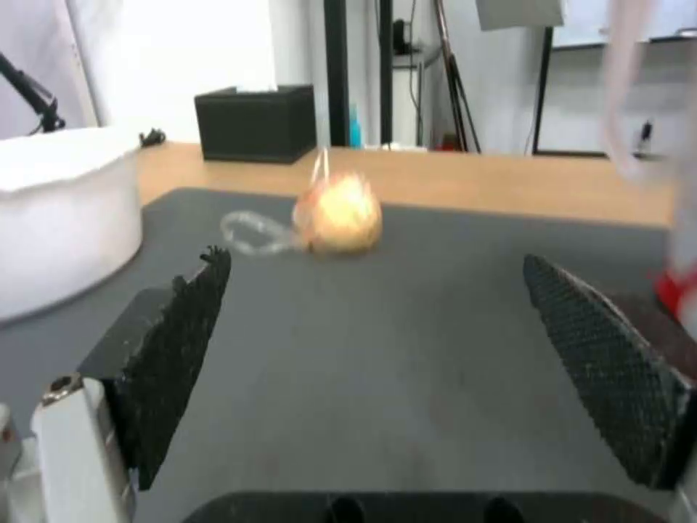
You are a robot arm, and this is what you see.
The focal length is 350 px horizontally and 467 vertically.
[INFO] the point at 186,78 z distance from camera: 815 mm
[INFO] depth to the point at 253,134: 663 mm
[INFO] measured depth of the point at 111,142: 441 mm
